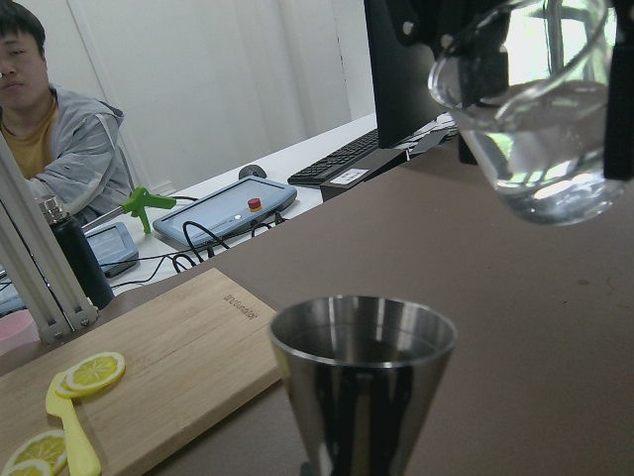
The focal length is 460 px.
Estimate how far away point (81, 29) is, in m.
2.163
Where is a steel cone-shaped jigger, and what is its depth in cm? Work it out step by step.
Pixel: (377, 377)
Edge pixels: (285, 386), (436, 386)
Size in pixels = 436 - 285 = 151 px
True size: about 4.2 cm
Distance from the camera = focal length * true size / size in pixels = 460 * 4.2 / 151 = 12.8 cm
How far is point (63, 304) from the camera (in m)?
0.573
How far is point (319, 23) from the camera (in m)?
2.256
